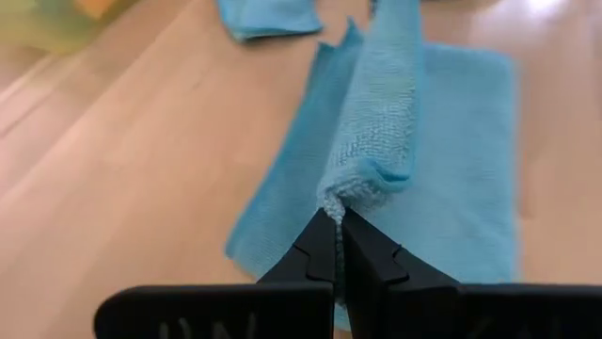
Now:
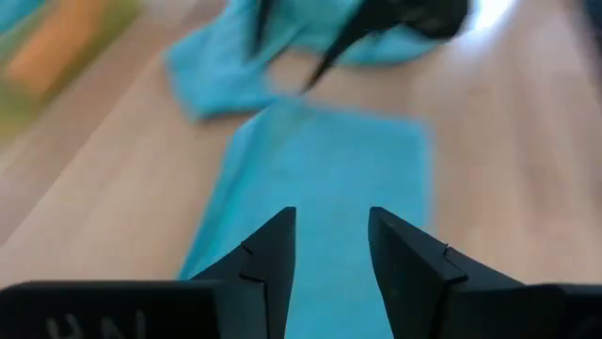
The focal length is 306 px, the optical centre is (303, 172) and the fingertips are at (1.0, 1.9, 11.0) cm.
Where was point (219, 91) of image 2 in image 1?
[264, 15]
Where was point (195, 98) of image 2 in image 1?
[238, 19]
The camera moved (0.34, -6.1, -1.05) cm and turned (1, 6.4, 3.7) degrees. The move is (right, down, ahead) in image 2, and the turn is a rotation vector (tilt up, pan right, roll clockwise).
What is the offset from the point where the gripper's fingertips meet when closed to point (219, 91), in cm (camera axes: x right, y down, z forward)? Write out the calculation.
Same point in image 1: (264, 15)
Lens distortion: small
With the camera's turn undone = (264, 15) rotated by (-1, -6.4, -3.7) degrees = (219, 22)
Disparity in y = 22 - 91 = -69 px
Pixels from centre = 22 - 172 = -150 px
Depth = (focal length * move down - pixels from centre * move ahead) / disparity = (306 * (-6.1) - (-150) * (-1.05)) / (-69) = (-1866.6 - 157.5) / (-69) = -2024.1 / (-69) = 29.3 cm
Right of the camera = (x - centre x) * depth / focal length = (219 - 303) * 29.3 / 306 = -8.0 cm
Down from the camera = (y - centre y) * depth / focal length = (91 - 172) * 29.3 / 306 = -7.8 cm
From the fingertips = (right, down, depth) - fingertips = (-8.0, -7.8, 29.3) - (1.0, 1.9, 11.0) = (-9.0, -9.7, 18.3) cm
Between the fingers? no
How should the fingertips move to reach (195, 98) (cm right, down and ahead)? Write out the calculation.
Same point in image 1: (238, 19)
Lens distortion: small
With the camera's turn undone = (238, 19) rotated by (-1, -6.4, -3.7) degrees = (192, 27)
Disparity in y = 27 - 98 = -71 px
Pixels from centre = 27 - 172 = -145 px
Depth = (focal length * move down - pixels from centre * move ahead) / disparity = (306 * (-6.1) - (-145) * (-1.05)) / (-71) = (-1866.6 - 152.25) / (-71) = -2018.85 / (-71) = 28.4 cm
Right of the camera ≈ -10.2 cm
Down from the camera ≈ -7.0 cm
From the fingertips = (right, down, depth) - fingertips = (-10.2, -7.0, 28.4) - (1.0, 1.9, 11.0) = (-11.2, -8.9, 17.4) cm
Between the fingers? no
